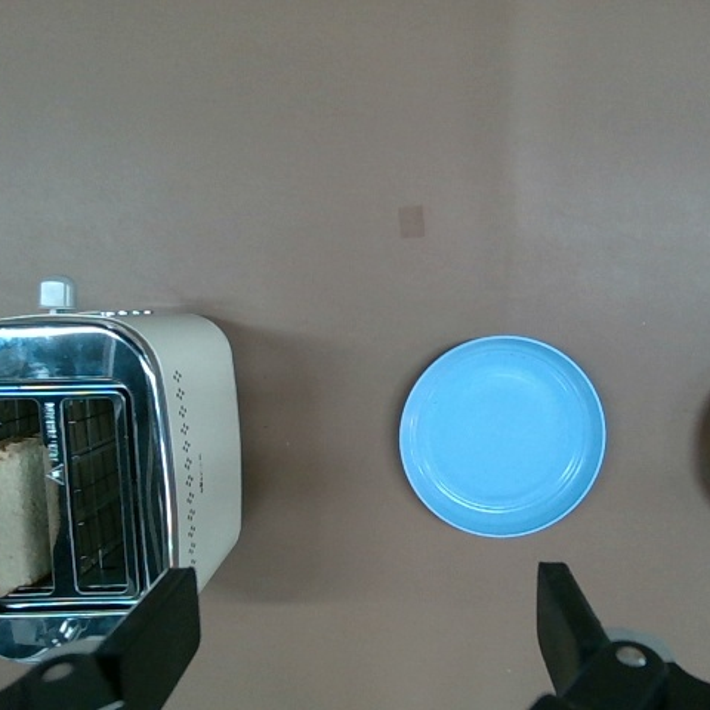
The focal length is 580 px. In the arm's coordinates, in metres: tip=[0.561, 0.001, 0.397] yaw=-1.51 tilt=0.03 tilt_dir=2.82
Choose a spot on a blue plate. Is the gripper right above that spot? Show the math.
Blue plate: at (503, 435)
Where the gripper would land: (403, 377)
Gap right in the picture: about 0.098 m
Gap up in the picture: about -0.058 m
Picture right, in the arm's axes = (cos(yaw), sin(yaw)) = (cos(-1.51), sin(-1.51)) = (0.061, -0.998)
Picture up, in the arm's axes = (-sin(yaw), cos(yaw)) = (0.998, 0.061)
Move = gap right * picture right + gap up * picture up = 0.098 * (0.061, -0.998) + (-0.058) * (0.998, 0.061) = (-0.052, -0.101) m
Goal = tip + move = (0.561, 0.001) + (-0.052, -0.101) = (0.509, -0.100) m
Length of the move = sqrt((-0.052)^2 + (-0.101)^2) = 0.114 m
Lined up (within 0.02 m)? 0.114 >= 0.02, so no
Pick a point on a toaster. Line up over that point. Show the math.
Toaster: at (126, 392)
Where the gripper would land: (403, 377)
Gap right in the picture: about -0.182 m
Gap up in the picture: about 0.020 m, ignoring height (the point only appears below the landing spot because of the viewpoint)
Picture right, in the arm's axes = (cos(yaw), sin(yaw)) = (cos(-1.51), sin(-1.51)) = (0.061, -0.998)
Picture up, in the arm's axes = (-sin(yaw), cos(yaw)) = (0.998, 0.061)
Move = gap right * picture right + gap up * picture up = -0.182 * (0.061, -0.998) + 0.020 * (0.998, 0.061) = (0.009, 0.183) m
Goal = tip + move = (0.561, 0.001) + (0.009, 0.183) = (0.570, 0.184) m
Length of the move = sqrt(0.009^2 + 0.183^2) = 0.183 m
Lined up to begin with (within 0.02 m)? 0.183 >= 0.02, so no
